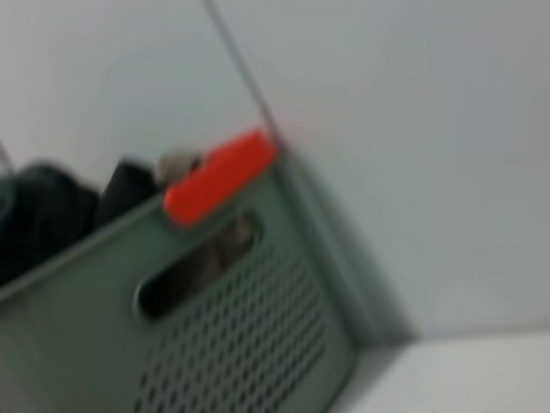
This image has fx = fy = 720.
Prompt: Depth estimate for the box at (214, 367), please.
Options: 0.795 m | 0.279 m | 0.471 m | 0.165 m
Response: 0.471 m

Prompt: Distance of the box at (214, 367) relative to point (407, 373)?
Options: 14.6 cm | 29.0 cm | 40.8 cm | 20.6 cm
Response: 14.6 cm

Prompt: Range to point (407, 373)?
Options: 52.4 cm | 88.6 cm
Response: 52.4 cm

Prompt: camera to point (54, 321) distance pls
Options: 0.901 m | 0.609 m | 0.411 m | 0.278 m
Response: 0.411 m

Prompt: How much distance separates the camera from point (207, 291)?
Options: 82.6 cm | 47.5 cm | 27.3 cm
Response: 47.5 cm

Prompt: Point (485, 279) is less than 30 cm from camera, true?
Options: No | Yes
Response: No

